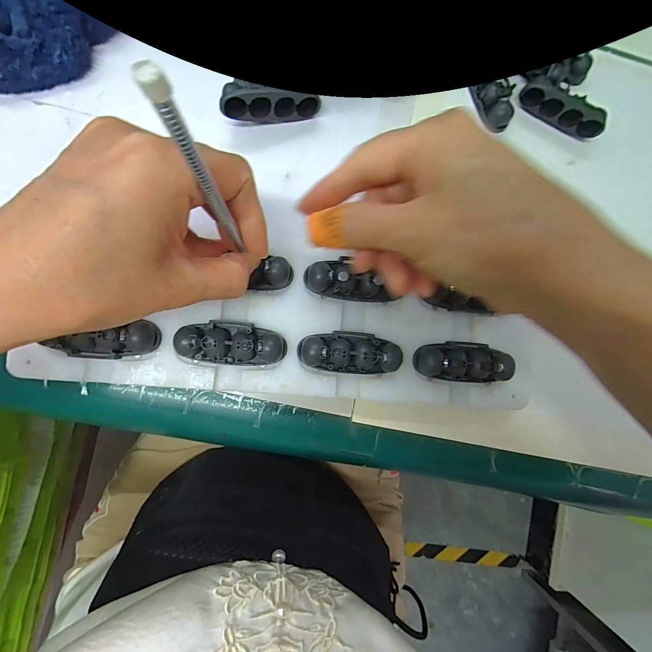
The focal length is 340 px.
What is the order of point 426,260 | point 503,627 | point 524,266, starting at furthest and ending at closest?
point 503,627, point 426,260, point 524,266

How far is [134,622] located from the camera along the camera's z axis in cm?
17.0

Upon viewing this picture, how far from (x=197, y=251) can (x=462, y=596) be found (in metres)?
1.40

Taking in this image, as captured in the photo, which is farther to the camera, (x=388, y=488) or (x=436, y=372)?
(x=388, y=488)

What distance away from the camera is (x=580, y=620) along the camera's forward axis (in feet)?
2.97

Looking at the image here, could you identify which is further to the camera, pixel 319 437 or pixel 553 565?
pixel 553 565

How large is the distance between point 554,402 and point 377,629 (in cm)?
18.3

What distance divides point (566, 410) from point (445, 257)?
0.19 metres

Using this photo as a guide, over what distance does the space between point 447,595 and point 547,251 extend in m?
1.38

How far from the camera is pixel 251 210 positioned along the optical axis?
0.502 ft

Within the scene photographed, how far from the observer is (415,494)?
1084 millimetres

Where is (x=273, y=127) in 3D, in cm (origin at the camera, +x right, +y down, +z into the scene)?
(-3.8, -14.2, 24.1)

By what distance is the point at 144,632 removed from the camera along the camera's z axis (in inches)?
6.65

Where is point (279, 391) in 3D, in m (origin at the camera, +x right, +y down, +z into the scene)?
(-0.028, 0.040, 0.204)

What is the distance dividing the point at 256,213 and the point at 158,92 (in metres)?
0.07

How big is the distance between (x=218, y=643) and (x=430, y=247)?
0.23 m

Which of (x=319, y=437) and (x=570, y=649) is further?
(x=570, y=649)

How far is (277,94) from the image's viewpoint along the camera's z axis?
212 mm

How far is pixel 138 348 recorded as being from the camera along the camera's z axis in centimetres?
18.9

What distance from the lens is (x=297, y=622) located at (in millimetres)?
196

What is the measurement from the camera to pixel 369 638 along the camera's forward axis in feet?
0.61

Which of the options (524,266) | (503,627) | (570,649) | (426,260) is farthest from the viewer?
(503,627)

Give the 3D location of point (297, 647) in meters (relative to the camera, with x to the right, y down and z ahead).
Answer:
(-0.016, 0.178, 0.186)
